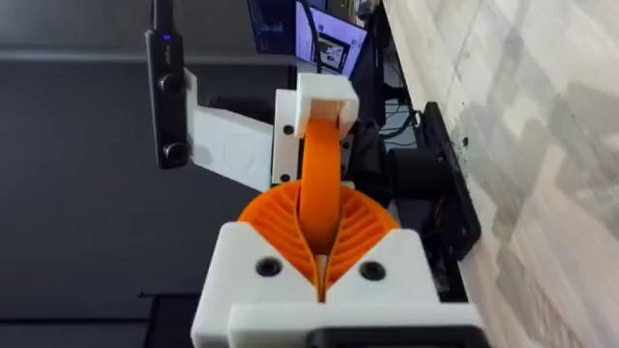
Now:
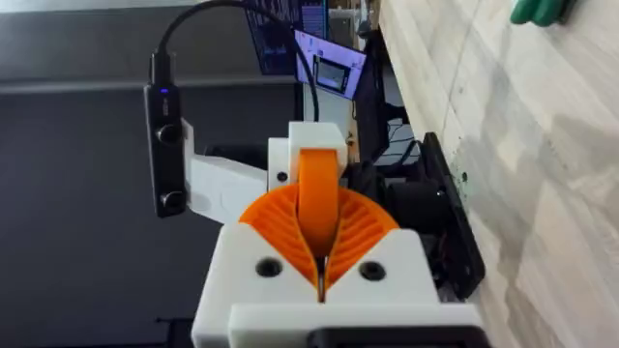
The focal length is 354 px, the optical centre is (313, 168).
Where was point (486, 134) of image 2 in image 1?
[493, 98]
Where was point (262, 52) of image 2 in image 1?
[259, 29]
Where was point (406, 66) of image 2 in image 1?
[410, 38]
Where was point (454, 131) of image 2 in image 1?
[457, 98]
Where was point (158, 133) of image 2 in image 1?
[160, 82]
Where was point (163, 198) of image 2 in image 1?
[166, 150]
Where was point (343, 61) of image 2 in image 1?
[343, 37]
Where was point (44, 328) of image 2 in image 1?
[26, 294]
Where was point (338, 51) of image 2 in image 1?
[338, 27]
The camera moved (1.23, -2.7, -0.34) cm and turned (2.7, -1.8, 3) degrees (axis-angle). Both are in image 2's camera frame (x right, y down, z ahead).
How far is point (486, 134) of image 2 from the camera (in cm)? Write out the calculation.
Match in image 1: (493, 98)
Lens distortion: small
With the camera's turn undone = (493, 98) rotated by (-2.7, 1.8, -3) degrees = (502, 105)
Parallax in y = 105 - 134 = -29 px
Pixels from centre = 105 - 168 = -63 px
Depth = (focal length * move down - pixels from centre * move ahead) / parallax = (354 * (-2.7) - (-63) * (-0.34)) / (-29) = (-955.8 - 21.42) / (-29) = -977.22 / (-29) = 33.7 cm
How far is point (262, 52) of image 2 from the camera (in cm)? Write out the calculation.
Match in image 1: (259, 29)
Lens distortion: small
With the camera's turn undone = (259, 29) rotated by (-2.7, 1.8, -3) degrees = (265, 51)
Parallax in x = 265 - 262 = 3 px, too small to triangulate
Estimated depth ~ 222.4 cm
